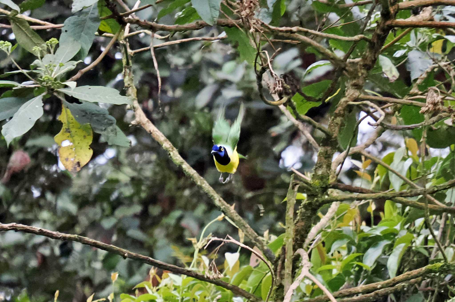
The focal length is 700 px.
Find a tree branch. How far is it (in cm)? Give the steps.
Pixel: (185, 164)
Edge pixels: (121, 41), (272, 262)
Size in pixels = sqrt((272 - 121)**2 + (262 - 41)**2) = 268 px
Real size ~ 66.2 cm
Depth = focal length * real size / size in pixels = 700 * 66.2 / 268 = 172.9 cm
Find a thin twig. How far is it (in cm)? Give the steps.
Pixel: (155, 68)
Edge pixels: (152, 31), (161, 111)
Size in pixels = sqrt((161 - 152)**2 + (111 - 31)**2) = 81 px
Real size ~ 20.6 cm
Depth = focal length * real size / size in pixels = 700 * 20.6 / 81 = 178.0 cm
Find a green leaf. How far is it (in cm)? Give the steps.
Pixel: (97, 94)
Edge pixels: (58, 89), (130, 99)
Size in pixels = sqrt((130 - 58)**2 + (99 - 89)**2) = 73 px
Real size ~ 16.7 cm
Depth = focal length * real size / size in pixels = 700 * 16.7 / 73 = 160.1 cm
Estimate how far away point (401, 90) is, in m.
1.890
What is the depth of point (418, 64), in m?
1.811
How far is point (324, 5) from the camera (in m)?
1.826
